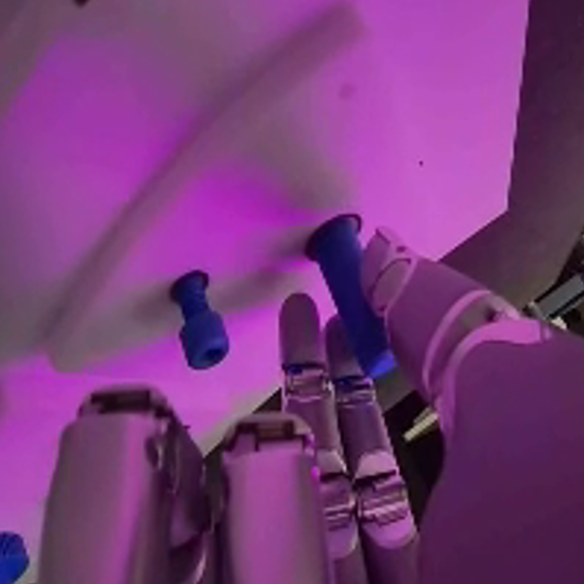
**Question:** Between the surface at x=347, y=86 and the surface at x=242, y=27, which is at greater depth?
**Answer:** My answer is the surface at x=347, y=86.

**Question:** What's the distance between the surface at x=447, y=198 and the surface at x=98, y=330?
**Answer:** Around 0.151 m, point to point.

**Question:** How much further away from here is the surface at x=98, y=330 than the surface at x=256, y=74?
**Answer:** I'd say 0.030 m.

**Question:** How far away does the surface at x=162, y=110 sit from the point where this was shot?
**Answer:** About 0.086 m.

